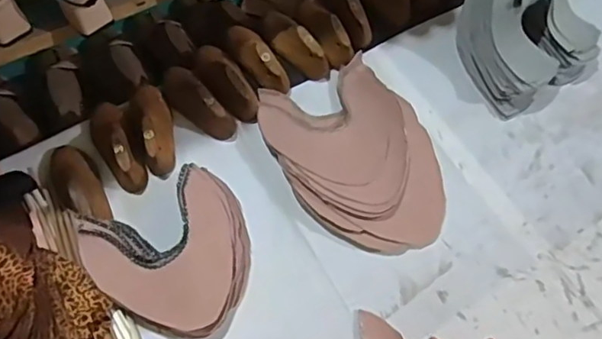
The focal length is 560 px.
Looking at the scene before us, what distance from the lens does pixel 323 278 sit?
0.676 meters

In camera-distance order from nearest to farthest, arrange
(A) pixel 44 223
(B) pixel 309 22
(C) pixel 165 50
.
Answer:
(A) pixel 44 223
(B) pixel 309 22
(C) pixel 165 50

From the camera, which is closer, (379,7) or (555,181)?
(555,181)

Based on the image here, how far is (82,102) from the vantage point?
0.851m

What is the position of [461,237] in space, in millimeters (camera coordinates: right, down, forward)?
(197, 82, 707)

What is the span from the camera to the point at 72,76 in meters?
0.873

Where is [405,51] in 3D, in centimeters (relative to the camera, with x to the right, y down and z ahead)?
(15.3, -17.3, 82.1)

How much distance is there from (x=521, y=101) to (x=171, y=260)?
50.4cm

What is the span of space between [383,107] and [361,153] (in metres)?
0.078

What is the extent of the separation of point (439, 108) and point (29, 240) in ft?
1.806

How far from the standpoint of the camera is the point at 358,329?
0.651 m

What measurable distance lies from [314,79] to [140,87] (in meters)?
0.246

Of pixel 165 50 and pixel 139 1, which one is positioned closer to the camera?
pixel 139 1

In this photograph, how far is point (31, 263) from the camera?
0.617 m

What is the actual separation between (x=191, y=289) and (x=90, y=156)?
0.807 feet

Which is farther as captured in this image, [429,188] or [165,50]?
[165,50]

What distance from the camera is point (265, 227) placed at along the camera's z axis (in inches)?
27.83

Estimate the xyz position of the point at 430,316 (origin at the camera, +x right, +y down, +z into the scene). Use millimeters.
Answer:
(146, 165, 655)

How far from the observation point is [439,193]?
71.8 centimetres

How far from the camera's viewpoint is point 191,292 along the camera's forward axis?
2.076 ft

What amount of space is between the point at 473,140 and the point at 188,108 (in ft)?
1.272

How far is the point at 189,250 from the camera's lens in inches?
25.43

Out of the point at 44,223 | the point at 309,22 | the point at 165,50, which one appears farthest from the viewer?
the point at 165,50
